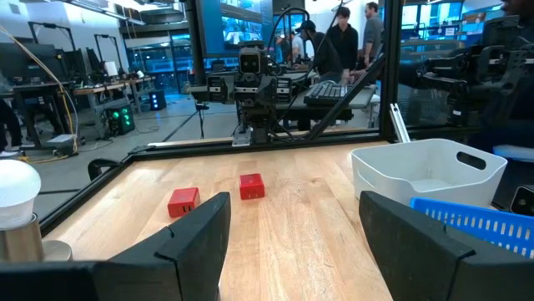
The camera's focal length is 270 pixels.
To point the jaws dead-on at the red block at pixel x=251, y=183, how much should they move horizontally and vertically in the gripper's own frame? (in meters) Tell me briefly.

The gripper should go 0.045 meters left and 0.176 meters down.

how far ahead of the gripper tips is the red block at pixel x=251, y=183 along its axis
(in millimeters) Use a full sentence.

Along the gripper's pointing direction, the red block at pixel x=251, y=183 lies ahead of the fingertips by 372 millimeters.

